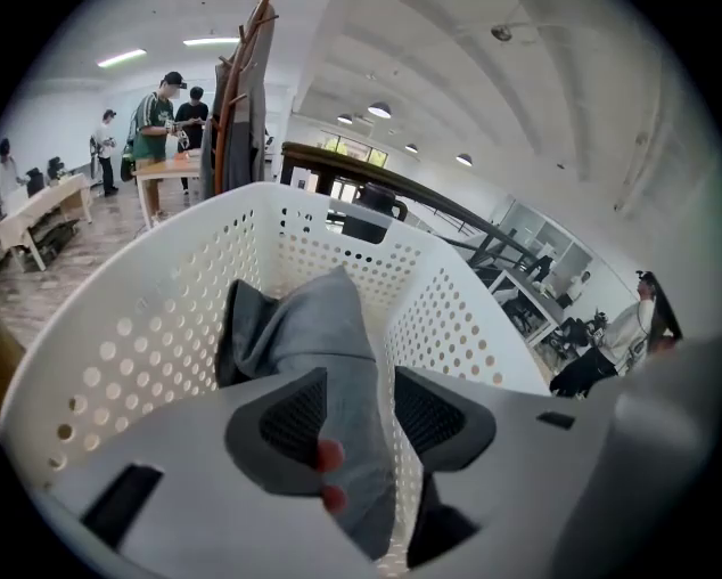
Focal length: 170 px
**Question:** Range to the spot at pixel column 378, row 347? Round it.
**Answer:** 0.30 metres.

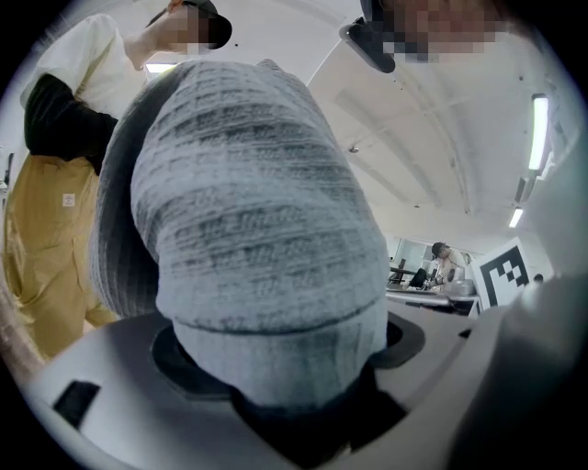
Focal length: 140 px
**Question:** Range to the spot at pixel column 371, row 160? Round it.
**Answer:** 3.42 metres.

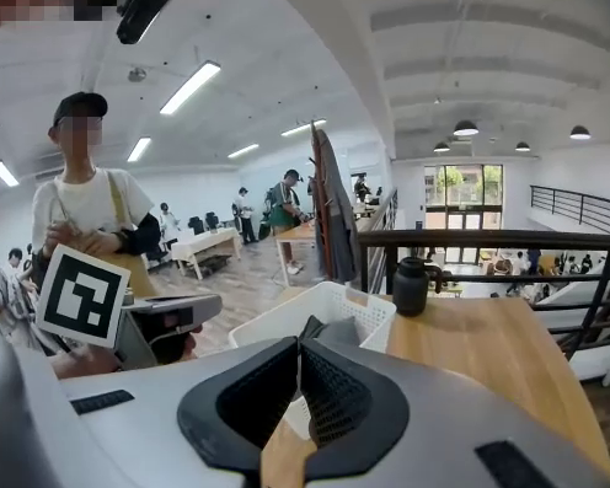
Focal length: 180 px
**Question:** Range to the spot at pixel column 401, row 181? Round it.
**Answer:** 5.90 metres.

